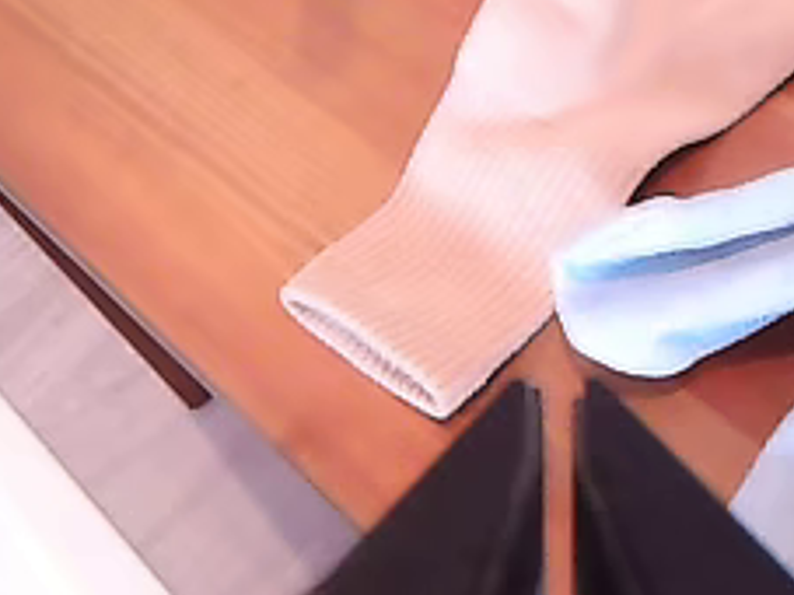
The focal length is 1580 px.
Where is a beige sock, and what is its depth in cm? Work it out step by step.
Pixel: (620, 47)
Opposite edges: (488, 1), (649, 166)
Span in the image = sqrt((649 - 488)**2 + (166 - 1)**2) = 231 px
Actual span ~ 7.4 cm
Distance = focal length * actual span / span in the image = 1580 * 7.4 / 231 = 50.6 cm
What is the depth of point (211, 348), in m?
0.473
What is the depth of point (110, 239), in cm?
50.5
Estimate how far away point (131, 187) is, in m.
0.516
